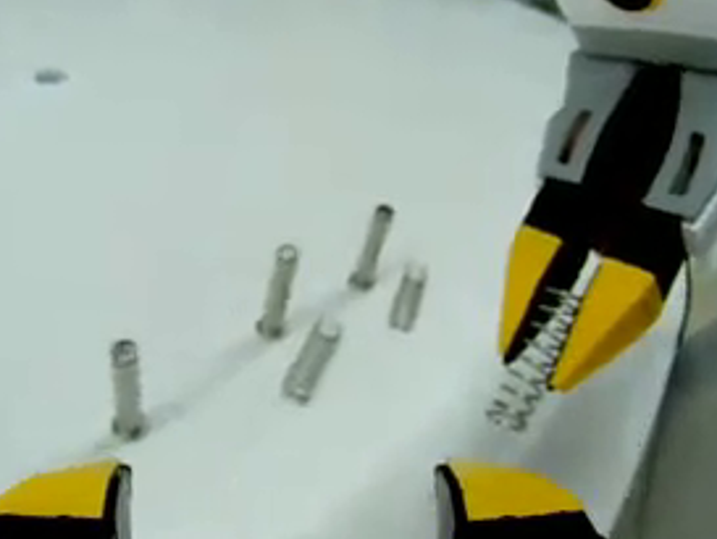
<question>Please tell me the depth of the spot at x=489, y=27 as seen from the camera.</question>
<answer>Somewhere near 1153 mm.</answer>
<question>Estimate depth: the spot at x=384, y=327.</question>
<answer>Somewhere near 338 mm.</answer>
<question>is the spot at x=216, y=264 closer than 700 mm to the camera
(Y/N)</question>
<answer>Y.</answer>
<question>i need the depth for the spot at x=169, y=516</question>
<answer>About 211 mm.</answer>
<question>I'm trying to tell which is farther from the camera, the spot at x=366, y=9 or the spot at x=369, y=348.</question>
<answer>I'd go with the spot at x=366, y=9.</answer>
<question>Say the depth of the spot at x=484, y=390.</question>
<answer>Depth: 317 mm.</answer>
